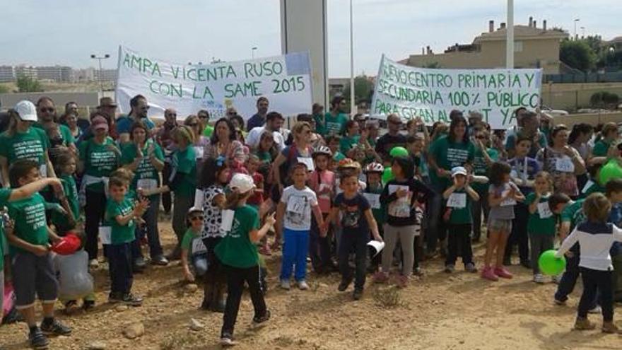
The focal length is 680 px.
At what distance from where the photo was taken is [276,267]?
29.0 ft

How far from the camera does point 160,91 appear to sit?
40.7 feet

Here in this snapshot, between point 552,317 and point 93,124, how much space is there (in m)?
5.63

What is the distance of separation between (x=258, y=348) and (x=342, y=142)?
4.67 m

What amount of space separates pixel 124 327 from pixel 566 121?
33.8 metres

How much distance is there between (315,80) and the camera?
49.1 ft

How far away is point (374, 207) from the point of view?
27.5 ft

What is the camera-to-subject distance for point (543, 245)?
8.45 meters

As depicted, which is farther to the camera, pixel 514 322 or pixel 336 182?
pixel 336 182

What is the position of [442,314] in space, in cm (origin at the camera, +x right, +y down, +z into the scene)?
(139, 146, 716)

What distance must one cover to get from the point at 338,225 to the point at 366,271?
0.66m

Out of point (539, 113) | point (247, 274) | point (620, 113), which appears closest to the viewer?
point (247, 274)

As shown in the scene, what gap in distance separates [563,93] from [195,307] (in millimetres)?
53984

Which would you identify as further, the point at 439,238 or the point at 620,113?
the point at 620,113

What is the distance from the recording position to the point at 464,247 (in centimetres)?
878

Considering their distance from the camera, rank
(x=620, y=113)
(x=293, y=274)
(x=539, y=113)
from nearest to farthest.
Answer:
(x=293, y=274)
(x=539, y=113)
(x=620, y=113)

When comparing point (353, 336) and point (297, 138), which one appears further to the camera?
point (297, 138)

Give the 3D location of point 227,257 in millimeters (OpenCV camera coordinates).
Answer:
(-754, 745, 6180)

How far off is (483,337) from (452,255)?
2445 millimetres

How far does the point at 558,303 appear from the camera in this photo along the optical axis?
745 cm

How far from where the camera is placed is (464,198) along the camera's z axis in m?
8.55

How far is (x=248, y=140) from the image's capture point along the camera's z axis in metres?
9.85

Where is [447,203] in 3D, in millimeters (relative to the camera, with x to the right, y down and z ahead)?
(1728, 368, 8641)
